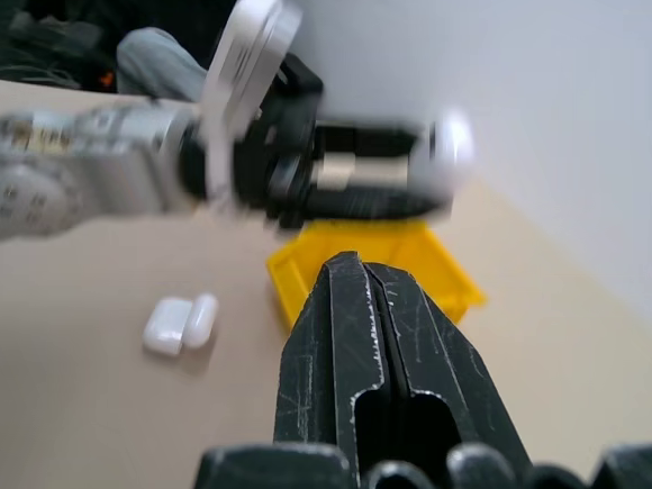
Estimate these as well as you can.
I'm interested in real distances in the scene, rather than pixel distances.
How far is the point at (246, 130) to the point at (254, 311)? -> 0.202m
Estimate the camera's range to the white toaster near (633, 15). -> I can't spot any white toaster.
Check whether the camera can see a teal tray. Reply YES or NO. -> NO
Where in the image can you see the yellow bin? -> (408, 246)
